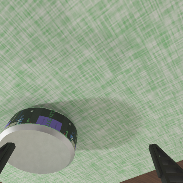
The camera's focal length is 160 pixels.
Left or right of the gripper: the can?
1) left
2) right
1) left
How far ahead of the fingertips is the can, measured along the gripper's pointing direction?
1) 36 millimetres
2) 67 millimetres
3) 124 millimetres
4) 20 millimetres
1) 36 millimetres
